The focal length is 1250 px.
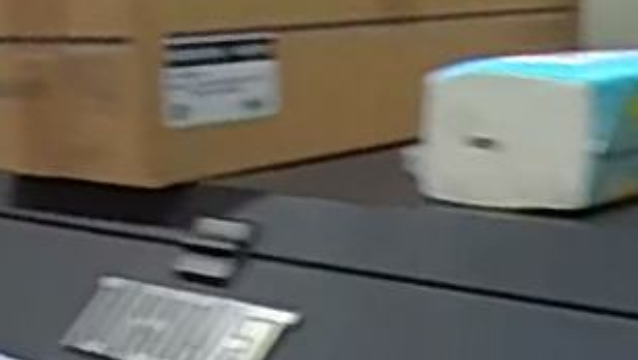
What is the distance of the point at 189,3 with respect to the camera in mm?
718

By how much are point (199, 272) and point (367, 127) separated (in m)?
0.266

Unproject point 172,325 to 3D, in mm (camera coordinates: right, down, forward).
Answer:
(-78, 78, 666)

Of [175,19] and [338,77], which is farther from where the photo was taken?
[338,77]

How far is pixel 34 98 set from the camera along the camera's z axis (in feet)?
2.499

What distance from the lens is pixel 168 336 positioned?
2.184ft

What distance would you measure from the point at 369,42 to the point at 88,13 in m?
0.249

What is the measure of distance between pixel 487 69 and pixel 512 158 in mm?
46

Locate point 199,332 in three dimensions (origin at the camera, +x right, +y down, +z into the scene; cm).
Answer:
(-6.3, 8.0, 65.9)

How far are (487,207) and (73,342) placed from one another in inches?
9.64

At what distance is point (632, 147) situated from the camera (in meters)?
0.604

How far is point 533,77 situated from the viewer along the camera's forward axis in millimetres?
594

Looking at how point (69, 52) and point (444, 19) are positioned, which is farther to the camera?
point (444, 19)

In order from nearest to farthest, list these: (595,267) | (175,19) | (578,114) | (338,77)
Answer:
(578,114) → (595,267) → (175,19) → (338,77)

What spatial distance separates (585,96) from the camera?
0.572m

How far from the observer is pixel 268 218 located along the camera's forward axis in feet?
2.224

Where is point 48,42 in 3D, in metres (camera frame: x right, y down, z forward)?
(-0.158, -0.080, 0.728)

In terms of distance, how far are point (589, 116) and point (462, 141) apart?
0.072 metres

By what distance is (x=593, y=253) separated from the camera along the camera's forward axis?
0.632 m

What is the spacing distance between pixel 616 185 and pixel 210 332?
8.74 inches

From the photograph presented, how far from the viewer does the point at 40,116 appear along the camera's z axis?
776mm

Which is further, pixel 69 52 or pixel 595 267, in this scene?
pixel 69 52

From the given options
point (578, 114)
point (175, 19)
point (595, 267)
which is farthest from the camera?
point (175, 19)
